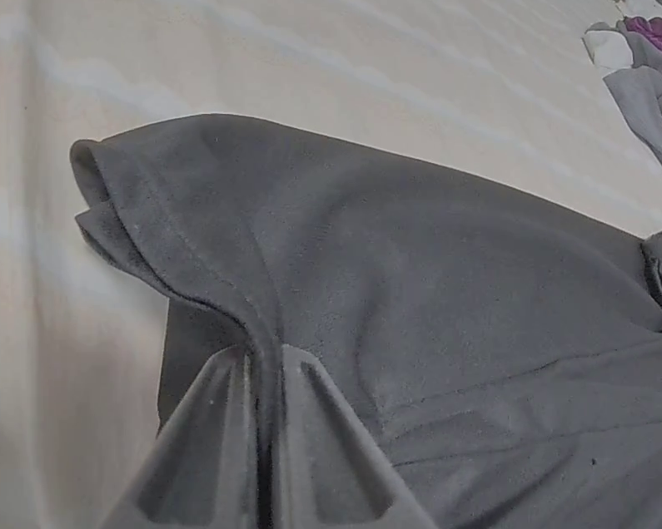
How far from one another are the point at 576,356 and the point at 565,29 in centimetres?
55.8

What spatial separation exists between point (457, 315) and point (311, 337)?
0.070 m

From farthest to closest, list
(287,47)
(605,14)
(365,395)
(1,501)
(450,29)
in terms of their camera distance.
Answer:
(605,14) > (450,29) > (287,47) > (365,395) > (1,501)

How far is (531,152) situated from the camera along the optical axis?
303mm

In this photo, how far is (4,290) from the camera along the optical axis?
0.107 metres

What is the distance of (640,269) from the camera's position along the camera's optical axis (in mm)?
300

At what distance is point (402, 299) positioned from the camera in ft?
0.553

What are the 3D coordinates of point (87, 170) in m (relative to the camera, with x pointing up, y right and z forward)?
(0.029, -0.083, 0.131)

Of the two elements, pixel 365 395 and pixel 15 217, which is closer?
pixel 15 217

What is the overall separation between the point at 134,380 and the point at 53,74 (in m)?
0.117

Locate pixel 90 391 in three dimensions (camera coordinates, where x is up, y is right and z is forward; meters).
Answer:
(-0.039, -0.066, 0.114)

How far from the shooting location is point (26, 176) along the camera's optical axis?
0.118 metres

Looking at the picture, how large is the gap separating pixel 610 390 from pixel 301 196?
0.201 m

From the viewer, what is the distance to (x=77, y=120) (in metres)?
0.134

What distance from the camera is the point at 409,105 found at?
0.810ft

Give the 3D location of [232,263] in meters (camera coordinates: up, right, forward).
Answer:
(0.000, -0.028, 0.124)

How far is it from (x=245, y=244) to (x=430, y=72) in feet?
0.697

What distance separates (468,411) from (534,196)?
5.60 inches

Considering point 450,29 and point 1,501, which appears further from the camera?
point 450,29

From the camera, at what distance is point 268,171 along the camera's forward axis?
6.12 inches

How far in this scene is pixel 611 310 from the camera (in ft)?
0.807

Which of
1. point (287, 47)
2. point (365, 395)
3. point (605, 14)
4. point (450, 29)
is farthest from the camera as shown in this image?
point (605, 14)
